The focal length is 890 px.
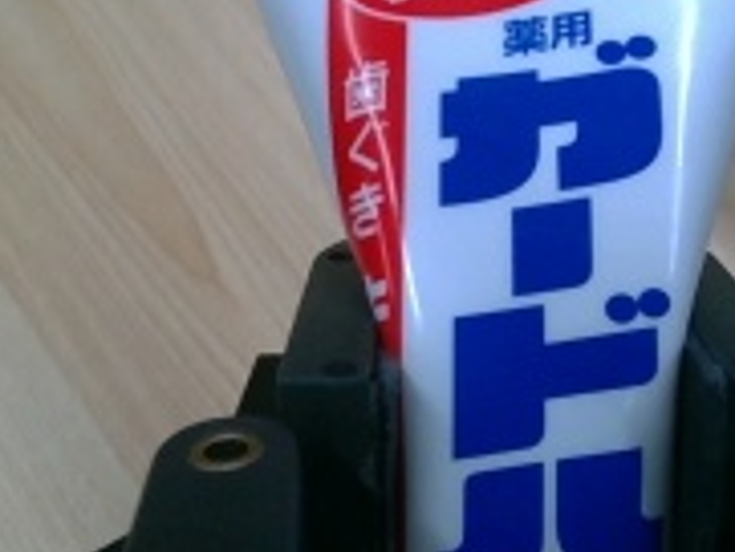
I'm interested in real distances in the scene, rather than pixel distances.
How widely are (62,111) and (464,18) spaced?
18.8cm

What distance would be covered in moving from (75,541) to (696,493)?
0.146 meters

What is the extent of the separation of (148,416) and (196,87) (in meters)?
0.090

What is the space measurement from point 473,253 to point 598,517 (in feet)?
0.089

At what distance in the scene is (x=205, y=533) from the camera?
0.061 metres

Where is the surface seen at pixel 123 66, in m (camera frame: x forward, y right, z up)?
(0.242, -0.065, 0.057)

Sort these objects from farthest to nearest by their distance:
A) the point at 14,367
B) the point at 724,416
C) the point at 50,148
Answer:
the point at 50,148
the point at 14,367
the point at 724,416

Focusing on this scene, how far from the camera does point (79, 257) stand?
0.711 feet

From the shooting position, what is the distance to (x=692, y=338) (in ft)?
0.252

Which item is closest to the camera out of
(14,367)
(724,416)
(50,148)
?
(724,416)

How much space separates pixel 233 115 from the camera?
0.233 metres

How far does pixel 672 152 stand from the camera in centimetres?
7.3

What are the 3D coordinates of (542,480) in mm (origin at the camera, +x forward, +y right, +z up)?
(79, 16, -18)

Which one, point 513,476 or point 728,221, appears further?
point 728,221

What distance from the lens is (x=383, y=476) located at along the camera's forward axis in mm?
77

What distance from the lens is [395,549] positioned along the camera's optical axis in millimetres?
82

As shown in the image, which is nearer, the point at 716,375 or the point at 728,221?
the point at 716,375

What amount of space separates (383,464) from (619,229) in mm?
29

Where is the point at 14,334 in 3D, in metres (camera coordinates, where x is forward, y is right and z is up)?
(0.209, -0.080, -0.013)

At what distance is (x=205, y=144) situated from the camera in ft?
0.752

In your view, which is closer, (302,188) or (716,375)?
(716,375)

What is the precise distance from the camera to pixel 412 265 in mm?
77

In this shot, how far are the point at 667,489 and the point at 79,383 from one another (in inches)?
6.01
